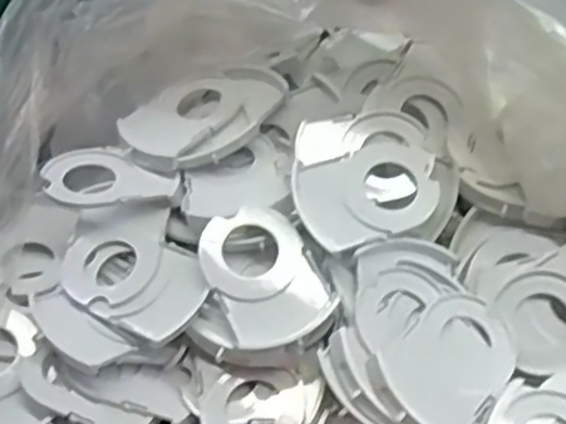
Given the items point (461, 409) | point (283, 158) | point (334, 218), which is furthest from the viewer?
point (283, 158)

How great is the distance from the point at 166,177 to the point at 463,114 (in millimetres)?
177

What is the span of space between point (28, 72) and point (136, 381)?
0.670ft

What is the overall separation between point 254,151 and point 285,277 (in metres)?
0.093

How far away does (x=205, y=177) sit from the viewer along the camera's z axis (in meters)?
0.444

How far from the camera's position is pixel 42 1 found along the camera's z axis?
47.0cm

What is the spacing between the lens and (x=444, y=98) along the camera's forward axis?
17.76 inches

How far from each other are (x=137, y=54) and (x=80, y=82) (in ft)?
0.121

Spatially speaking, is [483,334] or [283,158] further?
[283,158]

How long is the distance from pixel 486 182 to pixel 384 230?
0.221ft

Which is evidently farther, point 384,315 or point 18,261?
point 18,261

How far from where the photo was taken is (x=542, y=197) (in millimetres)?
414

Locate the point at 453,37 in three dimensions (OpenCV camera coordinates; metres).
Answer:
(0.099, -0.101, 0.441)

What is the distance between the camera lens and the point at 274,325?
0.388 m

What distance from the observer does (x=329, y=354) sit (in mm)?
376

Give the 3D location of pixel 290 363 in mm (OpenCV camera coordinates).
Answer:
(4, 79, 394)

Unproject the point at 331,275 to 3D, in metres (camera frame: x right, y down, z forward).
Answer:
(0.026, 0.034, 0.405)

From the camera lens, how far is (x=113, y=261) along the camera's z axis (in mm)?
431

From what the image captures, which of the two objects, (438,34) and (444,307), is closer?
(444,307)

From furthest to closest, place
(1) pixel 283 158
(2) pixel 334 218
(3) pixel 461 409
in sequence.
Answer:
(1) pixel 283 158 → (2) pixel 334 218 → (3) pixel 461 409

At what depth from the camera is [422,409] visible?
0.362 meters

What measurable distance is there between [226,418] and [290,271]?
0.082m

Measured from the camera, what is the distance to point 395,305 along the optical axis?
388 millimetres
